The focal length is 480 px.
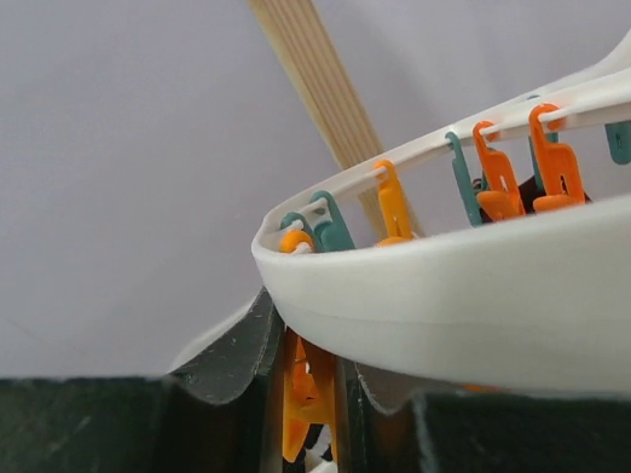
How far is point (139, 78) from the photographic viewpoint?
2.206 ft

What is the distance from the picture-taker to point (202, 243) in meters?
0.779

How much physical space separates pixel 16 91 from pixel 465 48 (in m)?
0.563

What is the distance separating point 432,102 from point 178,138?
1.242 ft

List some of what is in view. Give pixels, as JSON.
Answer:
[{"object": "orange peg", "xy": [301, 394]}]

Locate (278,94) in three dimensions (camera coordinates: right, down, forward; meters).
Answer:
(-0.062, -0.237, 0.787)

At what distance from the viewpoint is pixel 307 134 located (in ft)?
2.731

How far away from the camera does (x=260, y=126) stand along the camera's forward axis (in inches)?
30.84

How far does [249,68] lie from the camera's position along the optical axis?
751mm

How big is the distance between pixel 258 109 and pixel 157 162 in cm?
18.4

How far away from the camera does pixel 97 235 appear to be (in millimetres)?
693

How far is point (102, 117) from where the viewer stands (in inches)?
25.97

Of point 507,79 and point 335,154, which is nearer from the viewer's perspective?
point 335,154

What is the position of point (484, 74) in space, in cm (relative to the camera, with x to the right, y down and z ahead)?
(19.8, -19.0, 54.4)

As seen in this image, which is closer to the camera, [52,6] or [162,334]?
[52,6]

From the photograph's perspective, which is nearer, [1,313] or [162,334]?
[1,313]

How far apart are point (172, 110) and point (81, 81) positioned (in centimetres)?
12.5

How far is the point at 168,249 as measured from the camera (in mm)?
751
